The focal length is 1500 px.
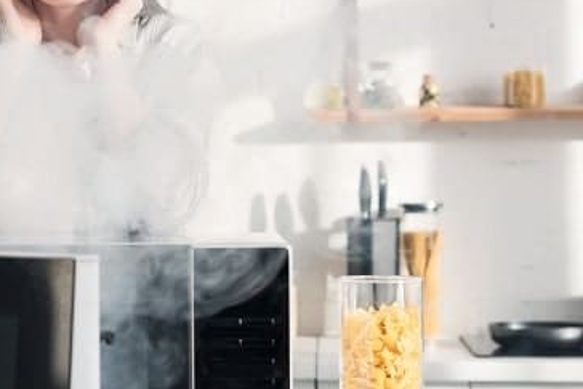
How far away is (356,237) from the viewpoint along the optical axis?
3.39m

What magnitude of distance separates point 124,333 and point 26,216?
24 centimetres

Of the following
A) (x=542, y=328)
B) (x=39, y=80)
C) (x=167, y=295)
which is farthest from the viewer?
(x=542, y=328)

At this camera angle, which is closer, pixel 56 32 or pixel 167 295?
pixel 167 295

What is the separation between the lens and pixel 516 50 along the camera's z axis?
358 cm

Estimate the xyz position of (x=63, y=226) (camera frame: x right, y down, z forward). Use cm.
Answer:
(-25, 4, 166)

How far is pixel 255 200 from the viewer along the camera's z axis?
141 inches

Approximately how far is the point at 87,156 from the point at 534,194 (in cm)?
206

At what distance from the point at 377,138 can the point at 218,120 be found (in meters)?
0.38

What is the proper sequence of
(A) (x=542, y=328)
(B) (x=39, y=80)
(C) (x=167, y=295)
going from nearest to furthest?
(C) (x=167, y=295)
(B) (x=39, y=80)
(A) (x=542, y=328)

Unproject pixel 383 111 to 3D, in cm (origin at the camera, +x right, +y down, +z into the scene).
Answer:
(21, -19, 345)

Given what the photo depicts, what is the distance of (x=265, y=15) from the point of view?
3.56 metres

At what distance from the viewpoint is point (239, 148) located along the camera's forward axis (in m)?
3.57

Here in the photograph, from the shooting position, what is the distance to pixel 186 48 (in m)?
2.02

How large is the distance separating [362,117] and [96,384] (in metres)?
2.23

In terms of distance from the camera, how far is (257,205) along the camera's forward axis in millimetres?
3574

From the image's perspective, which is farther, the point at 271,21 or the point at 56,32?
the point at 271,21

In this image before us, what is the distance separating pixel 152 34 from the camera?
79.4 inches

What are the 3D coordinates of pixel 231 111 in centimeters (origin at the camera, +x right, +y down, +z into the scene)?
(-14, -20, 356)

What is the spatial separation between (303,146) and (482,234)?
18.5 inches

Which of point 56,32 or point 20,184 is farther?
point 56,32

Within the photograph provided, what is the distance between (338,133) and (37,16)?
162 centimetres

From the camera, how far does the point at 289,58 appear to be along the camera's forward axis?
374 cm
